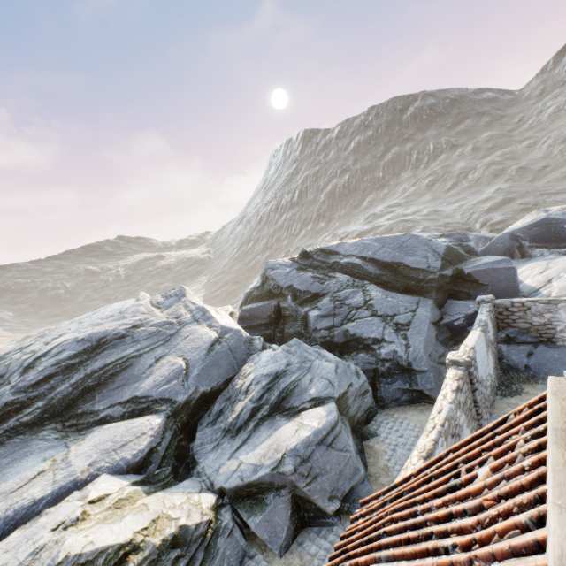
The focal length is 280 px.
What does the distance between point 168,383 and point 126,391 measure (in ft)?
6.75

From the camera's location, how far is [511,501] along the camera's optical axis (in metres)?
2.31

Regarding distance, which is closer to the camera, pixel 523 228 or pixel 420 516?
pixel 420 516

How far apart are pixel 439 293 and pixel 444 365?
14.0 ft

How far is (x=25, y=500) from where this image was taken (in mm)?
8164

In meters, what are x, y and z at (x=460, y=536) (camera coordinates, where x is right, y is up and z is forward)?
(1.63, -2.33, 2.60)

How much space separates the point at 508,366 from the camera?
12.4 metres

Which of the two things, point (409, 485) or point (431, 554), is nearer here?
point (431, 554)

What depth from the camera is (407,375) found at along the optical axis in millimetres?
12570

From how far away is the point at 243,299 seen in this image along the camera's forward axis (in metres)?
23.3

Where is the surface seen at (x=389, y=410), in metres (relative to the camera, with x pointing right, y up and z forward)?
(4.65, -5.58, 12.35)

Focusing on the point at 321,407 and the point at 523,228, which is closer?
the point at 321,407

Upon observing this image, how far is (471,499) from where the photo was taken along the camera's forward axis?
9.32ft

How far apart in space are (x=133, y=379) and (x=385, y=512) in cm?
1196

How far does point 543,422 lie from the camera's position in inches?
110

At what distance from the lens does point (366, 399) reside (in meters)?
11.8

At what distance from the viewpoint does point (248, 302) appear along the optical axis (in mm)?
22562

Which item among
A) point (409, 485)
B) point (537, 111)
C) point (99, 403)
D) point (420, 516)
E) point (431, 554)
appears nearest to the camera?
point (431, 554)

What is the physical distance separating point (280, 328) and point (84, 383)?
1066 cm

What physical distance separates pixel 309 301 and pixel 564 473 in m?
15.0

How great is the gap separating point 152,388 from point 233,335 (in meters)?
4.31

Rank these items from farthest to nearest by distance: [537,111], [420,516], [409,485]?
[537,111] → [409,485] → [420,516]

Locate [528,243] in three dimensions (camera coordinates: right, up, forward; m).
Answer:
(16.40, 2.63, 18.91)
